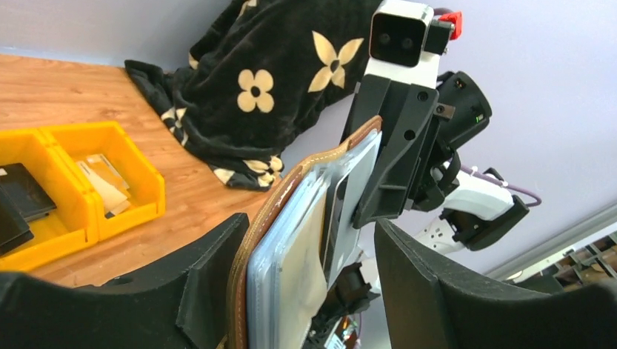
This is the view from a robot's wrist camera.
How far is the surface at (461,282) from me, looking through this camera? I'd estimate 2.7in.
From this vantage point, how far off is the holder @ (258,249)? Somewhere near 4.2in.
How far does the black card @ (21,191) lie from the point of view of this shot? 17.4in from the camera.
